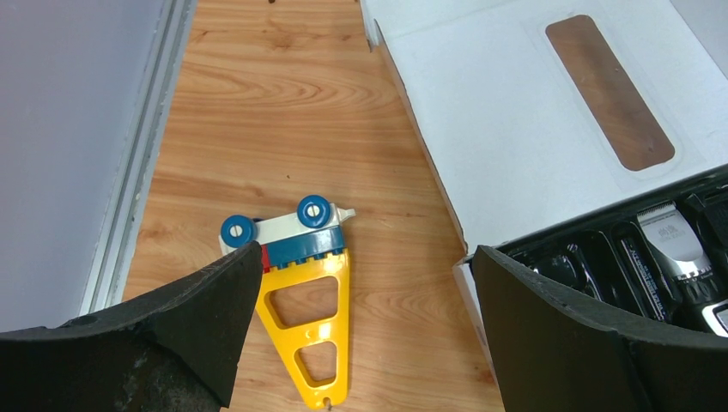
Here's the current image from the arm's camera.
lateral correction for the box lid at (531,171)	right
forward fingertip travel left to the box lid at (531,171)	12.9 cm
